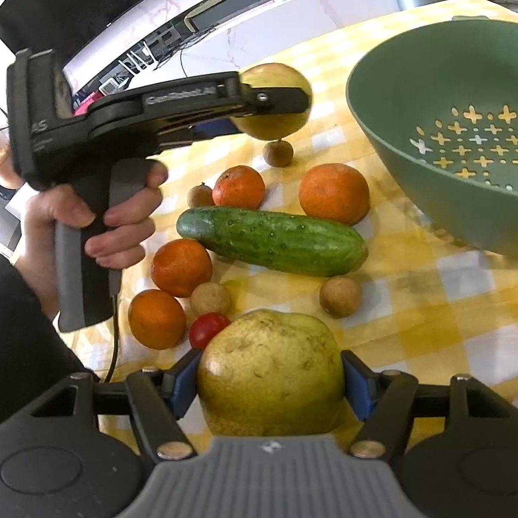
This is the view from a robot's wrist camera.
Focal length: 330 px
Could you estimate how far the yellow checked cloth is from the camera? Approximately 15.2 cm
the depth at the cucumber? Approximately 18.7 cm
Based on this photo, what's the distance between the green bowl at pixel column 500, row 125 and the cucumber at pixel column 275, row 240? Approximately 19.1 cm
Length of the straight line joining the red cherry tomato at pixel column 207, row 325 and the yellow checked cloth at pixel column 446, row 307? Approximately 13.5 cm
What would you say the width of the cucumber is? Approximately 3.3 cm
